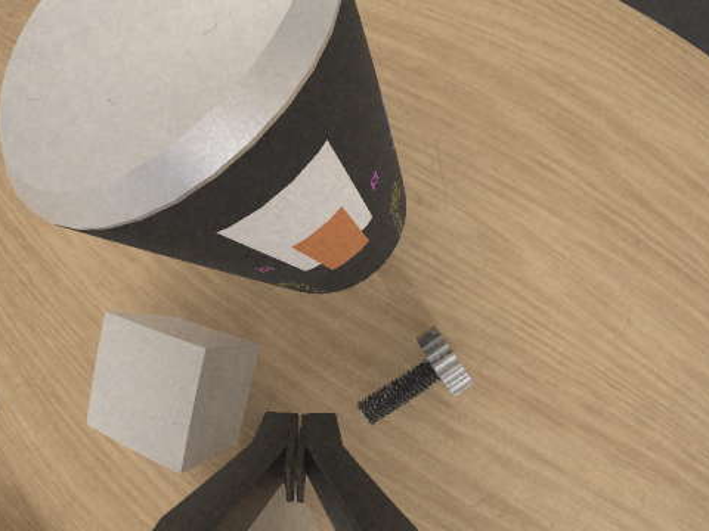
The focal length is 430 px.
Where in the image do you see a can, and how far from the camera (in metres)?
(209, 134), 0.044 metres

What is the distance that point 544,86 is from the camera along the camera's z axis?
0.159m

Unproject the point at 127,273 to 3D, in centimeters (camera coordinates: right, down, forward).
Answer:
(-10.5, 0.4, 18.2)

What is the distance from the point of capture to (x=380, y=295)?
6.30 inches

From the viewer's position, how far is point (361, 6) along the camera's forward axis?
0.180 m

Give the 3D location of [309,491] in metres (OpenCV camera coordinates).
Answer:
(-0.017, 0.089, 0.154)

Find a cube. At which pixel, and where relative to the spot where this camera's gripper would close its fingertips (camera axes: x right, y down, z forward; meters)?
(170,387), offset (-0.040, -0.015, -0.009)

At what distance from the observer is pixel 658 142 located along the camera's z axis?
147mm

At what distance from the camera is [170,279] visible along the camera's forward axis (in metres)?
0.177

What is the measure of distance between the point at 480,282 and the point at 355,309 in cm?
4.8

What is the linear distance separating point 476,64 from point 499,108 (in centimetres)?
2.3

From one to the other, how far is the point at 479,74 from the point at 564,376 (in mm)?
125

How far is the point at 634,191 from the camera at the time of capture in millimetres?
147

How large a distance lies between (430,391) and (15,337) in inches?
8.93

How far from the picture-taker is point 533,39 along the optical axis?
0.533ft

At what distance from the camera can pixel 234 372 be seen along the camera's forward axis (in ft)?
0.481

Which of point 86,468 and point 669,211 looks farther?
point 86,468

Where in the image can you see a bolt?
[418,379]
